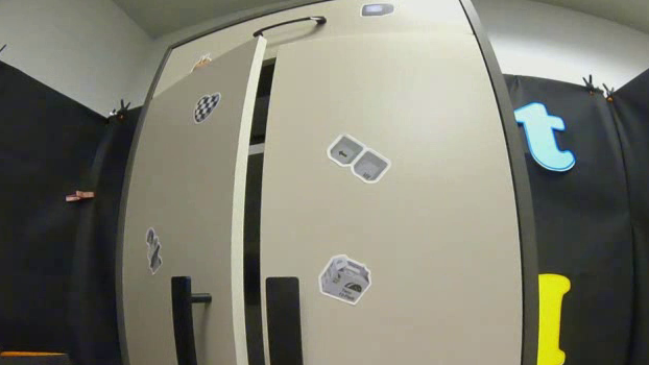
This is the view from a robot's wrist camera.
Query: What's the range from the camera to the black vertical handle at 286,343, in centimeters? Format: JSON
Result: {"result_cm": 27.6}
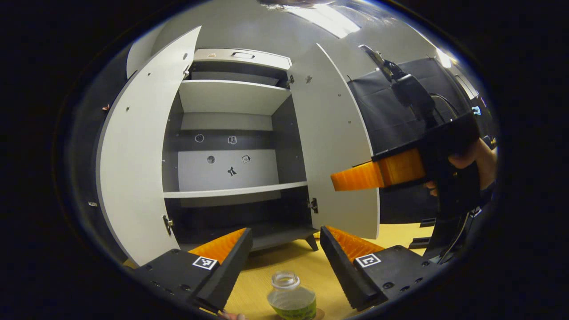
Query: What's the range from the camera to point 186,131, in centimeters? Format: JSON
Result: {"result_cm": 55.2}
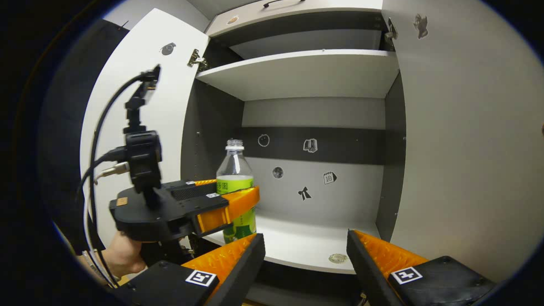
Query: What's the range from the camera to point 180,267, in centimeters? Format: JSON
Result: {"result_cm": 7.3}
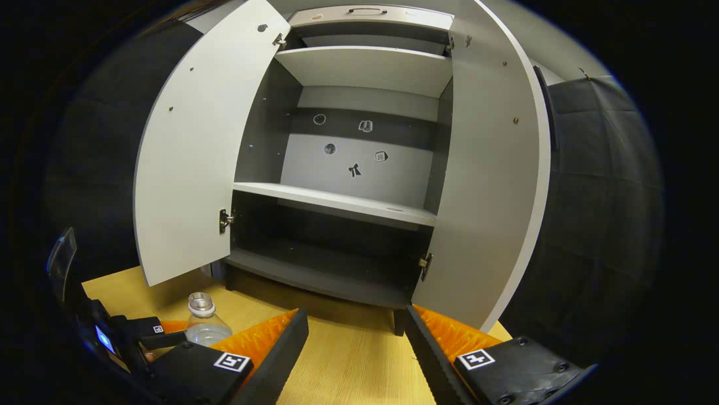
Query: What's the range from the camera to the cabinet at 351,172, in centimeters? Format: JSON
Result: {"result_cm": 64.9}
